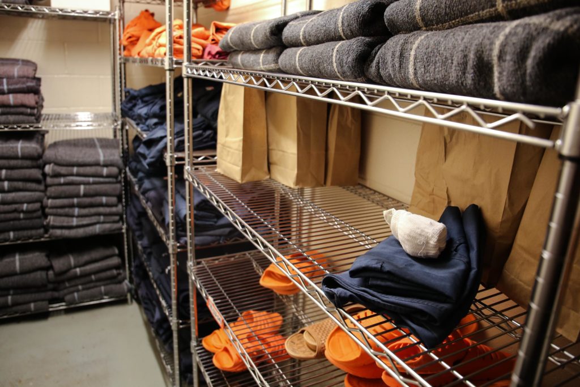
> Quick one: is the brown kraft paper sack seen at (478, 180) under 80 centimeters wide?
yes
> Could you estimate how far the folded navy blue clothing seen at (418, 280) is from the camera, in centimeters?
About 145.8 centimeters.
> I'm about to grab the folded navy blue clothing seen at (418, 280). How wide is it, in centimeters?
It's about 33.4 centimeters across.
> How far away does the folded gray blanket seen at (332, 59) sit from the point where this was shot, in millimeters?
1702 millimeters from the camera.
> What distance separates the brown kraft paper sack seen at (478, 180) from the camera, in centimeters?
Approximately 169.8 centimeters.
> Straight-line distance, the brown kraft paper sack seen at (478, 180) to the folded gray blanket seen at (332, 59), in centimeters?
Best guess: 48.2 centimeters.
